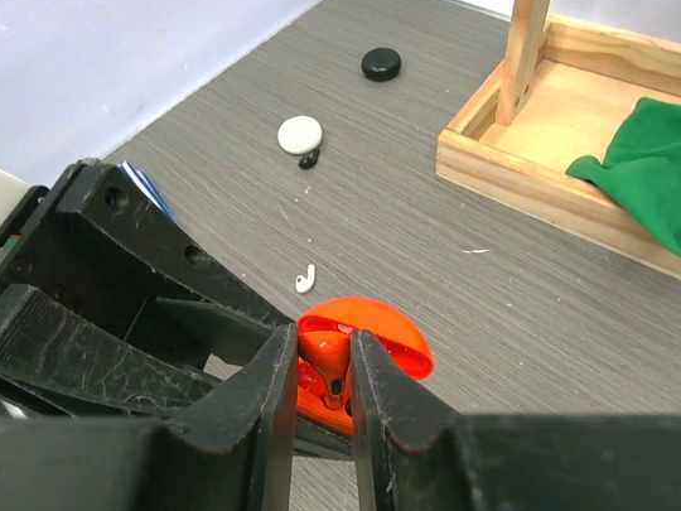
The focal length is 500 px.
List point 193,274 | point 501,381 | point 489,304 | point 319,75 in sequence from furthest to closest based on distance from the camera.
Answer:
1. point 319,75
2. point 489,304
3. point 501,381
4. point 193,274

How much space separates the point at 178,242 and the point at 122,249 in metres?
0.019

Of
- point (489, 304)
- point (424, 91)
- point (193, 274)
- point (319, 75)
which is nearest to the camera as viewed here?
point (193, 274)

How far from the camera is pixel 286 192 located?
53.0cm

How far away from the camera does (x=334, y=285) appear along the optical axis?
45.8 cm

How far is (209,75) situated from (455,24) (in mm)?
348

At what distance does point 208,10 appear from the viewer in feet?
2.211

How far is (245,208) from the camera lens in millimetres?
524

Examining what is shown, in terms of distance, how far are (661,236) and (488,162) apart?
0.155 meters

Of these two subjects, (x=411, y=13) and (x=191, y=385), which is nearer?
(x=191, y=385)

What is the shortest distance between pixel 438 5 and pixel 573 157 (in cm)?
32.7

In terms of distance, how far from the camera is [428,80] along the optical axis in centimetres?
60.9

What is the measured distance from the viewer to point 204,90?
2.137 ft

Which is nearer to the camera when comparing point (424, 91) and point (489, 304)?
point (489, 304)

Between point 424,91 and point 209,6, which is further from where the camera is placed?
point 209,6

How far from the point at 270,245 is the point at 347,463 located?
222 millimetres

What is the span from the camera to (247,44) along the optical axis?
29.46 inches

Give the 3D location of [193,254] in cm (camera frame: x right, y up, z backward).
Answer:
(-5.2, 0.0, -17.5)

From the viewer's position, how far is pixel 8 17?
1.671 ft

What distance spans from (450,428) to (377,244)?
1.467 feet

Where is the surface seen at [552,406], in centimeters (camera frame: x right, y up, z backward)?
(16.2, -11.6, -37.4)

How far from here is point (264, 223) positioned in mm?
510

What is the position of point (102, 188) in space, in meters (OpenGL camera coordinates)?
(-0.073, 0.020, -0.150)
